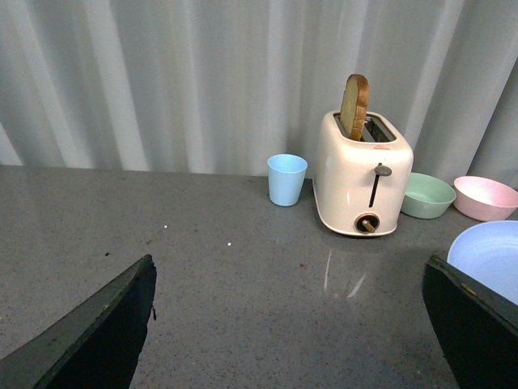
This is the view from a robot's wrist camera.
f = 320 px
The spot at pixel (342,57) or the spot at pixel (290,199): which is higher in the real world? It's the spot at pixel (342,57).
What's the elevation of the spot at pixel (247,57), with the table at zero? Its height is 0.259 m.
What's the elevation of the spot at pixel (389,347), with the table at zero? It's 0.000 m up.
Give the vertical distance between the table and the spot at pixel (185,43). It's 0.283 m up.
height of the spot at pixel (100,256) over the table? Its height is 0.000 m.
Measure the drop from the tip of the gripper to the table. I'd estimate 0.274 m.
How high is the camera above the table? The camera is at 0.344 m.
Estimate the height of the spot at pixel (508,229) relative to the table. It's 0.090 m up.
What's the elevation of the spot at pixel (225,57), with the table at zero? Its height is 0.257 m.
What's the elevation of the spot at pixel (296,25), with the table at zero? It's 0.318 m up.
